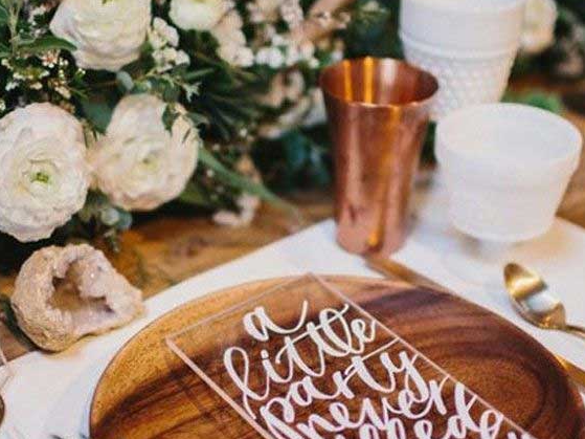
Estimate the distance from the camera to the copper cup at x=375, y=147. Roughly is fine. Spell it out.
Thirty-six inches.
camera to the clear acrylic place card at x=364, y=417 distance pls
Roughly is fine. Spell it out.
Thirty-one inches.
Estimate, in the real 3D scene, the distance from the clear acrylic place card at x=364, y=417 to the white ceramic cup at x=463, y=33. Roughly is fine. Spell it out.
Twelve inches.
Estimate how far from the lens the white ceramic cup at x=463, y=33 is. Roughly is fine. Spell it out.
Thirty-nine inches.
What's the depth to the point at x=128, y=123? Roughly is fine. Spell it out.
Thirty-six inches.
